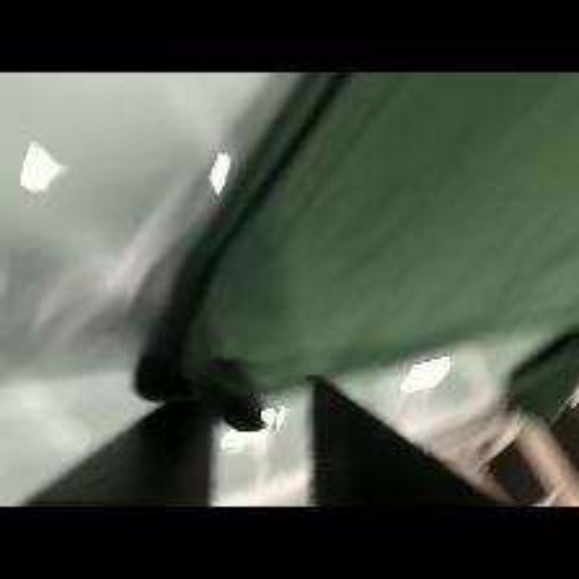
Input: Find the depth of the spot at pixel column 78, row 280. Round it.
Output: The spot at pixel column 78, row 280 lies at roughly 5 in from the camera.
Input: Find the distance between the spot at pixel column 567, row 476 and the camera. Round it.
Output: The spot at pixel column 567, row 476 sits 26 in from the camera.
Input: What's the camera's distance to the spot at pixel column 42, row 107? Round it.
Output: The camera sees the spot at pixel column 42, row 107 at a depth of 4 in.
Input: The spot at pixel column 34, row 350 is how far from the camera? Round it.
Output: Along the camera's viewing axis, the spot at pixel column 34, row 350 is 5 in out.
